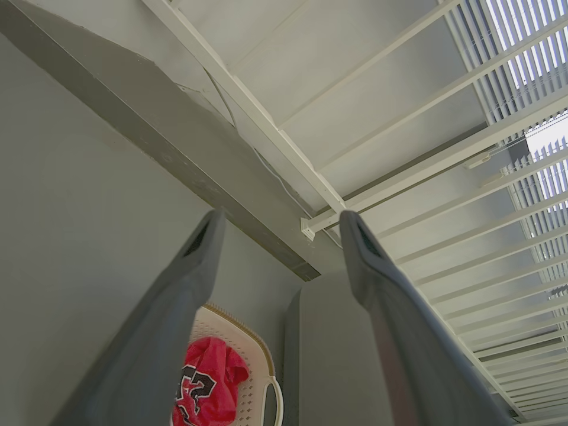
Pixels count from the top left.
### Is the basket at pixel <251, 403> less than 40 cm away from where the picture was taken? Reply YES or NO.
NO

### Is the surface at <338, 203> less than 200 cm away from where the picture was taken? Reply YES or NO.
YES

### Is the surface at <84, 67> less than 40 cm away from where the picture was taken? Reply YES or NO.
NO

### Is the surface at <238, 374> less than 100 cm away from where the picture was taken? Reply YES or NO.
YES

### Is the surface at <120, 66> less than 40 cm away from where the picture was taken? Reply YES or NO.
NO

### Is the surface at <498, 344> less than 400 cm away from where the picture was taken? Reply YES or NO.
YES

